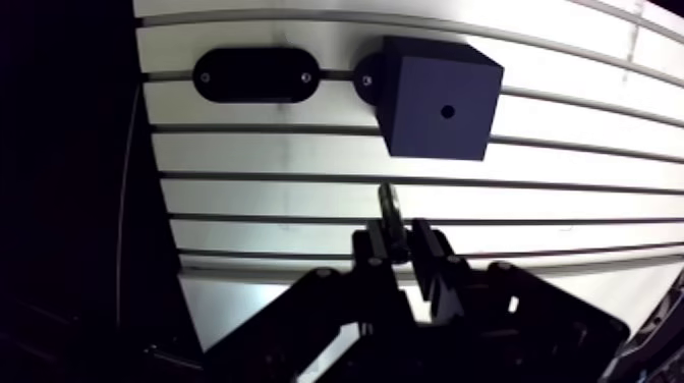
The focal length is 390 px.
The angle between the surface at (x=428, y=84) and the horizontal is 1°.
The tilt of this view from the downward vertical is 34°.
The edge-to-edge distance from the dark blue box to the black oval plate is 5 centimetres.
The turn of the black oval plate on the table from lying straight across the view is 4°.
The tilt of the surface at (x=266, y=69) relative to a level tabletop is 20°.
